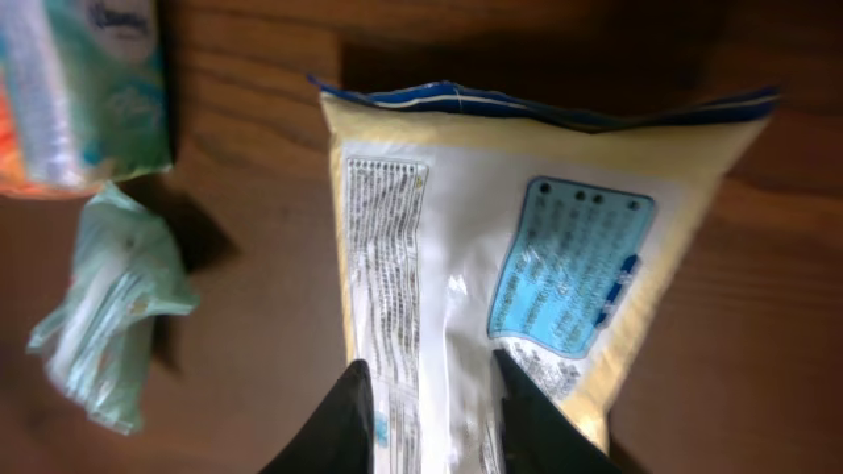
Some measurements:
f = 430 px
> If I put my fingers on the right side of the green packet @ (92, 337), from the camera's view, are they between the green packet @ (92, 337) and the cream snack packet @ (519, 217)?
Yes.
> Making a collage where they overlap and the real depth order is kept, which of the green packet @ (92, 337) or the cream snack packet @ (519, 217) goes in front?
The cream snack packet.
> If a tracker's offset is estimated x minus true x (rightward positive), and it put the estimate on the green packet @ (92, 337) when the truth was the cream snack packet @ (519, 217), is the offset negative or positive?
Negative.
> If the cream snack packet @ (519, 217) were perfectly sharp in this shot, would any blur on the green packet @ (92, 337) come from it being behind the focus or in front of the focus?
Behind the focus.
